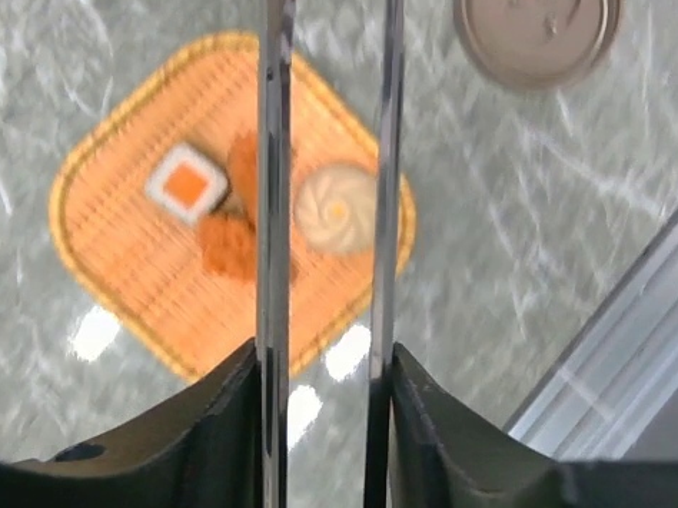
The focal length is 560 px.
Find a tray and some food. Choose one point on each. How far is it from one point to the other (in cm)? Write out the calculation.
Tray: pixel (123, 225), depth ≈ 35.7 cm
Food: pixel (335, 206), depth ≈ 33.9 cm
Difference in the image plane ≈ 13.6 cm
Depth difference = 35.7 - 33.9 = 1.8 cm
Straight-line distance = √(difference in the image plane² + depth difference²) = √(13.6² + 1.8²) = 13.7 cm
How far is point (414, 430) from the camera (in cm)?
8.8
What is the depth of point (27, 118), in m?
0.355
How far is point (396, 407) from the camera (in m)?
0.109
